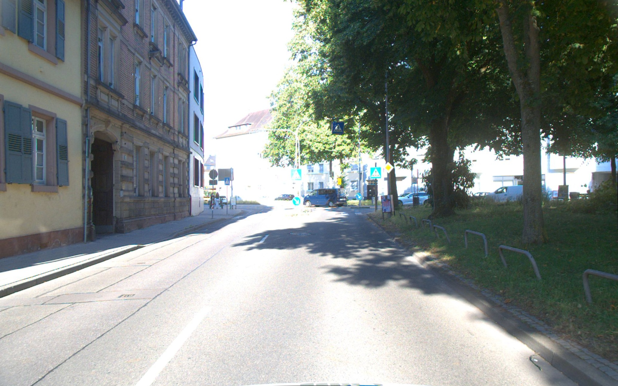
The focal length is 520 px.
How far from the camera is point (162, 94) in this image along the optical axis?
1080 inches

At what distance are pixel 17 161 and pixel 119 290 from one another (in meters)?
6.19

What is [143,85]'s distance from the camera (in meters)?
23.8

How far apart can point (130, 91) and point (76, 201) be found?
7142mm

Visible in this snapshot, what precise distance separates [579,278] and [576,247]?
290cm

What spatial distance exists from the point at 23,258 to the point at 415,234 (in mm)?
11273

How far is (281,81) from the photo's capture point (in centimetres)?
6722

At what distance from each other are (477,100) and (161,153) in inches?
631

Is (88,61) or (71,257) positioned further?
(88,61)

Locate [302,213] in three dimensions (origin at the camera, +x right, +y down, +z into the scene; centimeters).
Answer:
(-79, 146, 3433)

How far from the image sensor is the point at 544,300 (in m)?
6.63

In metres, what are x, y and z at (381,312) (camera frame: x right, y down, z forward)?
(0.88, 1.51, 6.72)

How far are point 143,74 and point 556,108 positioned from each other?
56.8 feet

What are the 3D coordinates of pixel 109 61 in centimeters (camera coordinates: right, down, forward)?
(-750, -448, 1903)

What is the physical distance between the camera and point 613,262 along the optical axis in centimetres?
869

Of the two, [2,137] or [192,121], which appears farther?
[192,121]

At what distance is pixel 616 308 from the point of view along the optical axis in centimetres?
568

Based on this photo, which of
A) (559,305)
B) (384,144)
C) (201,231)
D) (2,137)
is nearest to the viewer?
(559,305)

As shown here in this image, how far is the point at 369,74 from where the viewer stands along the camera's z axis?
83.2 feet

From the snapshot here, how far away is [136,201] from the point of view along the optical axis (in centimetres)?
2250

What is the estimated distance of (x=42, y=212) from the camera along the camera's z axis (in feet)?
46.1

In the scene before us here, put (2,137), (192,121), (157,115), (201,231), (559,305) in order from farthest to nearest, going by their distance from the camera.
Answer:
(192,121) > (157,115) > (201,231) > (2,137) > (559,305)
